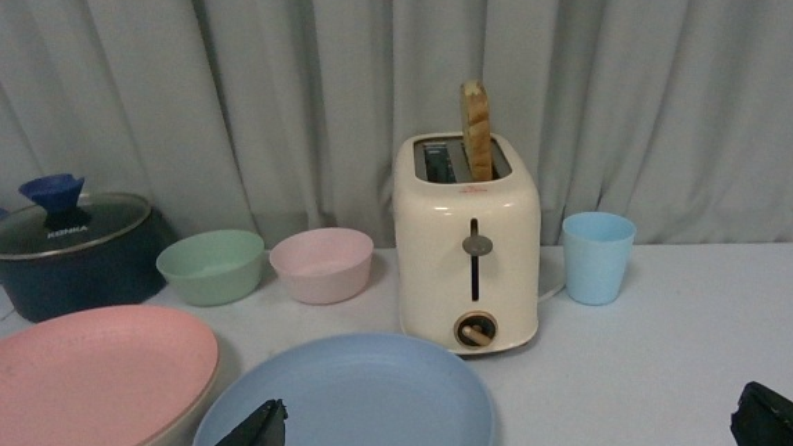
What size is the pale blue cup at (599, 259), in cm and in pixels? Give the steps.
Actual span ≈ 10.2 cm
Edge pixels: (599, 212), (599, 304)
Apparent span = 304 - 212 = 92 px
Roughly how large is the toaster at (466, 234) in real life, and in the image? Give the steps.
Actual span ≈ 19.7 cm
Edge pixels: (466, 155), (466, 353)
Apparent span = 353 - 155 = 198 px
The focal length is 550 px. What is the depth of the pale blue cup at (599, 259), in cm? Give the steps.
Distance = focal length · actual span / apparent span = 550 · 10.2 / 92 = 61.0 cm
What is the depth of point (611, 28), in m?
0.55
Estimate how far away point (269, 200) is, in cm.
68.3
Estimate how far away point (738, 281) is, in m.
0.64
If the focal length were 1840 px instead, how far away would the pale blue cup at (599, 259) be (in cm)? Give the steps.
Distance = focal length · actual span / apparent span = 1840 · 10.2 / 92 = 204.0 cm
